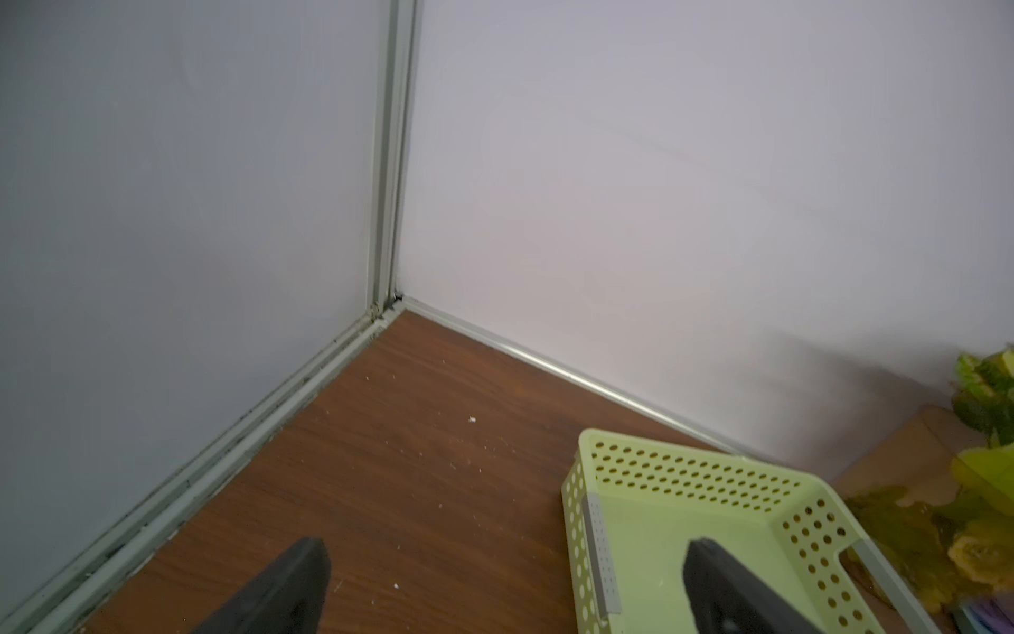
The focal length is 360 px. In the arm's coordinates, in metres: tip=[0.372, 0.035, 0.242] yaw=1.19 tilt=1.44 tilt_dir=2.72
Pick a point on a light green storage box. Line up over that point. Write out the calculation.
Light green storage box: at (685, 471)
Going straight down, the gripper lands: below the image
Error right in the image ~ 0.260 m
Error up in the image ~ 0.197 m
Image right, in the arm's axes = (cos(yaw), sin(yaw)) = (cos(1.19), sin(1.19)) = (0.372, 0.928)
Image up, in the arm's axes = (-sin(yaw), cos(yaw)) = (-0.928, 0.372)
Move = error right * image right + error up * image up = 0.260 * (0.372, 0.928) + 0.197 * (-0.928, 0.372) = (-0.086, 0.315) m
New position = tip + move = (0.372, 0.035) + (-0.086, 0.315) = (0.286, 0.350) m
Length of the move = sqrt((-0.086)**2 + 0.315**2) = 0.327 m
Lined up before the move (within 0.02 m)? 0.327 >= 0.02, so no
